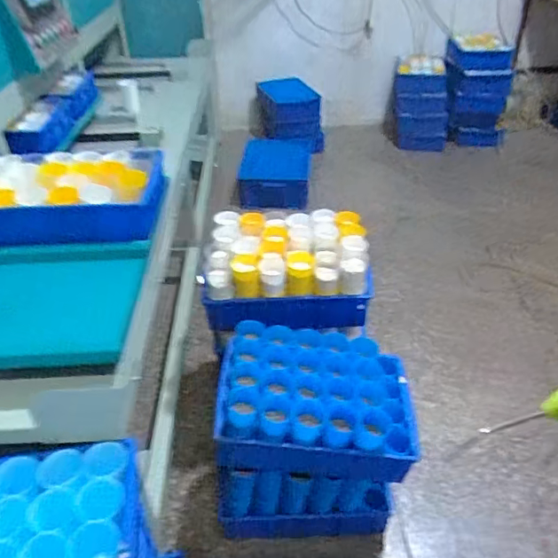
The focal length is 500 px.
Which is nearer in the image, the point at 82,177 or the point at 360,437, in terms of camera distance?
the point at 360,437

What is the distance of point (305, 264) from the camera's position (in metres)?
1.151

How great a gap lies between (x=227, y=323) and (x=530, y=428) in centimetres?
90.8

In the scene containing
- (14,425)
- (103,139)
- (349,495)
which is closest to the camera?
(14,425)

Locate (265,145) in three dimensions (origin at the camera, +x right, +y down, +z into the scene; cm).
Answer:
(-6.1, -61.8, 231.4)

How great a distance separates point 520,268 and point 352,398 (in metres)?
1.419

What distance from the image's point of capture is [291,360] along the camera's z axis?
1059 millimetres

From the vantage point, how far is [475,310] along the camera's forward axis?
180.9cm

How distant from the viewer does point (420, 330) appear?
5.611ft

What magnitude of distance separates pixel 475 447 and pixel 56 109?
5.252 ft

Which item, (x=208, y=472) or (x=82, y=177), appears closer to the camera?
(x=82, y=177)

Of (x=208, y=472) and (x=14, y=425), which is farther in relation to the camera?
(x=208, y=472)

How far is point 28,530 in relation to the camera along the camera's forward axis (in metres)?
0.688

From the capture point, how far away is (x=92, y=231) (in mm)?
1044

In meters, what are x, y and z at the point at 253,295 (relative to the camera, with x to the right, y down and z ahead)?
(-0.060, 0.039, 1.176)

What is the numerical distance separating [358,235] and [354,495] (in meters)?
0.610

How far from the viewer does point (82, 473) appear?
2.458 ft

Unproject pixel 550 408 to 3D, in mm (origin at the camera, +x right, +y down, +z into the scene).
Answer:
(279, 133, 514)

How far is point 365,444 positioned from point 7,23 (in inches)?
52.94

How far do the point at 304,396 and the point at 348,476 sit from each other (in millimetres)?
200

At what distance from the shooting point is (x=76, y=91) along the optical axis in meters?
1.679

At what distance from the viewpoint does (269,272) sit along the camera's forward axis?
1.155 meters

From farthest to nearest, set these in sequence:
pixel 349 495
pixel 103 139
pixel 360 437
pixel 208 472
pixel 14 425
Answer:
pixel 103 139
pixel 208 472
pixel 349 495
pixel 360 437
pixel 14 425
